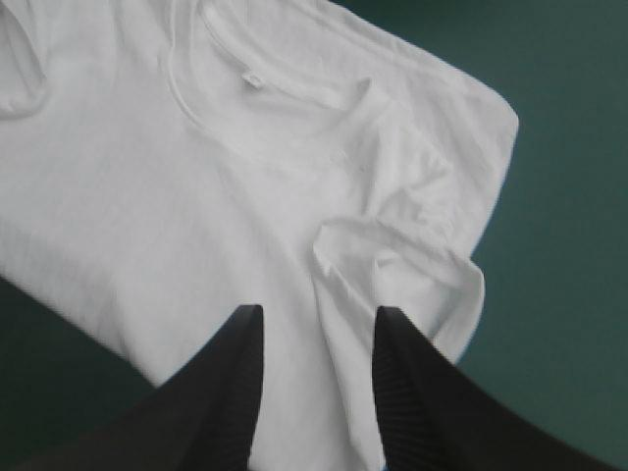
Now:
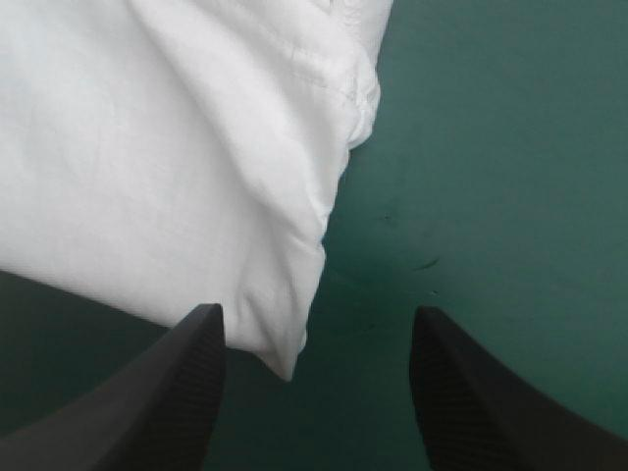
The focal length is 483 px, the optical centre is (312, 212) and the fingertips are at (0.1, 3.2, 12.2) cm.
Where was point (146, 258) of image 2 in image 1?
[274, 438]
